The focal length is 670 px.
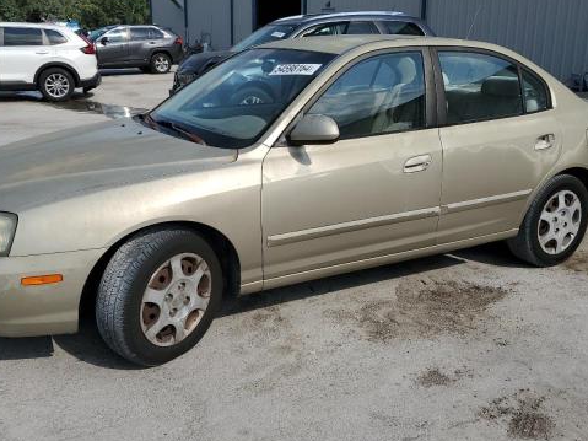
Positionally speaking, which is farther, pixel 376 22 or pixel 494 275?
pixel 376 22

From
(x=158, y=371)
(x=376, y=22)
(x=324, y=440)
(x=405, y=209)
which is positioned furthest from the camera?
(x=376, y=22)

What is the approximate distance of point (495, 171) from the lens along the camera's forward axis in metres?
4.15

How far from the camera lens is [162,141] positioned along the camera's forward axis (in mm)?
3623

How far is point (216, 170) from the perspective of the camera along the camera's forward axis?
327 cm

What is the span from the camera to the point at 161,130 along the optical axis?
389cm

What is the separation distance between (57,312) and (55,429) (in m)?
0.51

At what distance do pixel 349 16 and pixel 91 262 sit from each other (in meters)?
7.87

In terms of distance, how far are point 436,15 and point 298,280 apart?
16.2 m

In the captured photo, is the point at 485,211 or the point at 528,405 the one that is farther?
the point at 485,211

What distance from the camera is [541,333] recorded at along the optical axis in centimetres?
372

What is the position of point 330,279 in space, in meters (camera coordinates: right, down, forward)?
(0.24, 0.38, 4.39)

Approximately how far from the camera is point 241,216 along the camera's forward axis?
131 inches

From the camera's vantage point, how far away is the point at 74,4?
7412 centimetres

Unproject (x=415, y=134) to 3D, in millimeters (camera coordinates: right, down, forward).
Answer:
(700, -496, 3859)

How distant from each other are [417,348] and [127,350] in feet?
4.86

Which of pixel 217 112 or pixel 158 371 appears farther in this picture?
pixel 217 112

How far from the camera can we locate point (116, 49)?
2071cm

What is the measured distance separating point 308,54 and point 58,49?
10932mm

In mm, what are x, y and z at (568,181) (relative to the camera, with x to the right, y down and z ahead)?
(1838, -264, 4507)

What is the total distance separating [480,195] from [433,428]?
1.73 metres

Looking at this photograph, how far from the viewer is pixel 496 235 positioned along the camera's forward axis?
437cm

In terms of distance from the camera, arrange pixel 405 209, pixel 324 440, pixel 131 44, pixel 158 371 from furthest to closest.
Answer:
pixel 131 44 → pixel 405 209 → pixel 158 371 → pixel 324 440
